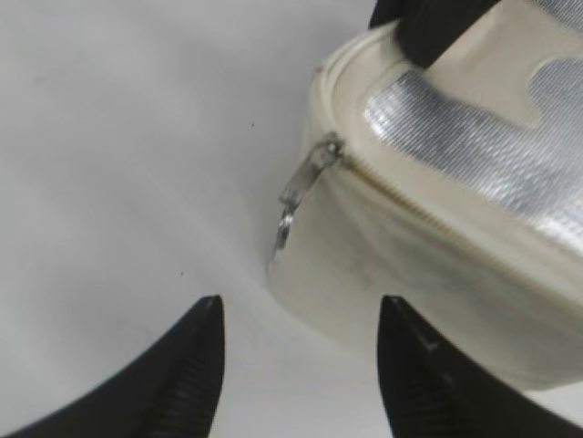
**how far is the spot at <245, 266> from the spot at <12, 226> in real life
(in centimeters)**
Close to 9.4 cm.

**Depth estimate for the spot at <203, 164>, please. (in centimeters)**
It's 21.3 cm away.

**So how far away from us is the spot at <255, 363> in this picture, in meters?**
The spot at <255, 363> sits about 0.178 m away.

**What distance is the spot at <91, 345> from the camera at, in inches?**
Around 6.6 in.

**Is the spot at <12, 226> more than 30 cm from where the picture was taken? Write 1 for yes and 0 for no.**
0

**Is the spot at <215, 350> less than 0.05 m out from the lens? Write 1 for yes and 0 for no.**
0

